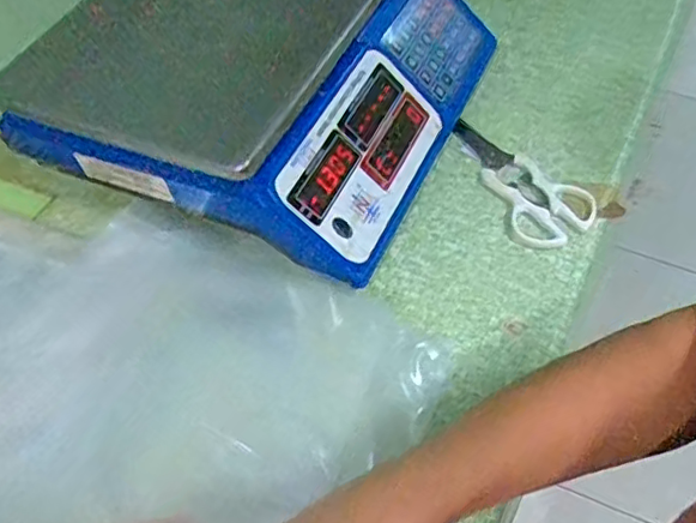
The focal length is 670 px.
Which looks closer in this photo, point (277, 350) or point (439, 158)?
point (277, 350)

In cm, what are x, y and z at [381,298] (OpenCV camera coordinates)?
(2.9, 3.1, 56.7)

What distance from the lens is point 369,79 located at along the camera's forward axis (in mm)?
595

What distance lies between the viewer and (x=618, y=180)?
62.3 centimetres

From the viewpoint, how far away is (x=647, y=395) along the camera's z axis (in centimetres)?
29.5

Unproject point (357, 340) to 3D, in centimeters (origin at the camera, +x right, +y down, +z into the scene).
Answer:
(0.9, 6.2, 53.1)

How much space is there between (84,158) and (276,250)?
168mm

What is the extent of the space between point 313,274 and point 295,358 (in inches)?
3.14

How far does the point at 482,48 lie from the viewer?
72.8 cm

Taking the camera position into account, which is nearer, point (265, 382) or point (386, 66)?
point (265, 382)

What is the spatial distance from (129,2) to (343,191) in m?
0.260

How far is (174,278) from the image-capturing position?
0.567 metres

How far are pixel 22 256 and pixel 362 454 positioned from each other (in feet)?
1.126

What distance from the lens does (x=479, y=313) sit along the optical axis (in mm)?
547

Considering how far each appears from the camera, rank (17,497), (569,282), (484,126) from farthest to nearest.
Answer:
(484,126) → (569,282) → (17,497)

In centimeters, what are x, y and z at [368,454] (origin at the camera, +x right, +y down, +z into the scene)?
(1.6, 14.2, 49.3)

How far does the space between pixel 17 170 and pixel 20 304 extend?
183 mm

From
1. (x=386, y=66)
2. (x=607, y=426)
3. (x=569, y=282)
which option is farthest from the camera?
(x=386, y=66)

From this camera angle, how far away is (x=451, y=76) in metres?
0.674

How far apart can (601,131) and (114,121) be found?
0.455 meters

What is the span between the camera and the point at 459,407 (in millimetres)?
504

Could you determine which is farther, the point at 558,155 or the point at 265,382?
the point at 558,155

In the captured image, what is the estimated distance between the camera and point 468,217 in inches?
24.11
